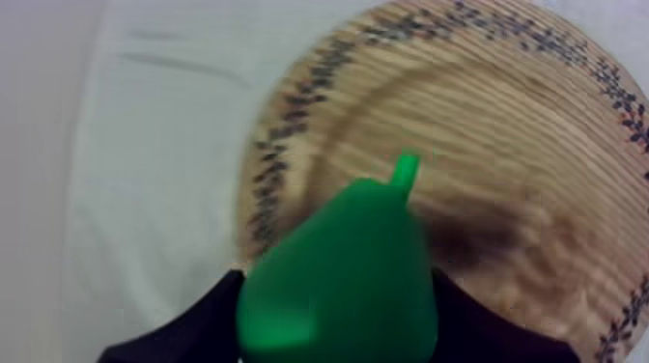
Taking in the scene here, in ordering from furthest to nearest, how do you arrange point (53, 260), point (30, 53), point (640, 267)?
point (53, 260), point (30, 53), point (640, 267)

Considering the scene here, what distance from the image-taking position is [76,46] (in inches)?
11.50

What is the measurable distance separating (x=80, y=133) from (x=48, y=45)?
95 mm

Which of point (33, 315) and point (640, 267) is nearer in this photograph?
point (640, 267)

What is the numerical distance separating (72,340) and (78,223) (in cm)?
14.4

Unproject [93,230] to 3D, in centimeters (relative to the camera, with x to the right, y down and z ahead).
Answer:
(-22.3, 4.4, 30.9)

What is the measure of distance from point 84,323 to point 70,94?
0.794ft

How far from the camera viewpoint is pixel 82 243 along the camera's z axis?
314mm

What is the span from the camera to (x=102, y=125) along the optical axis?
301mm

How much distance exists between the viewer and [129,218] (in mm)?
296

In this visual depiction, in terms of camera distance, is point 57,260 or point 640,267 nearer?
point 640,267

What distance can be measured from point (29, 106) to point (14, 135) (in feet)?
0.10

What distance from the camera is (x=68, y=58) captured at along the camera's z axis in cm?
28.8

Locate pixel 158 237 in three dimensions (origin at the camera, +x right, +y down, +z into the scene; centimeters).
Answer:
(-13.7, 4.4, 28.7)

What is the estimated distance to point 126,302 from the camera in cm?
30.4

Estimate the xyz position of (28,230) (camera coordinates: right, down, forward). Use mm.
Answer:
(-300, 46, 289)

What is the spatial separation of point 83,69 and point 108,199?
0.14 m

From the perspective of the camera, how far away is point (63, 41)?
0.28 m

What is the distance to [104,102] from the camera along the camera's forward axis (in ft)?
0.98

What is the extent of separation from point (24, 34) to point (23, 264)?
0.749 feet

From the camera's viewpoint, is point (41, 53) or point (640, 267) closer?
point (640, 267)

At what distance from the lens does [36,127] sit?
0.28 m

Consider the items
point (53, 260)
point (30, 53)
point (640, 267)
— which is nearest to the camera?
point (640, 267)
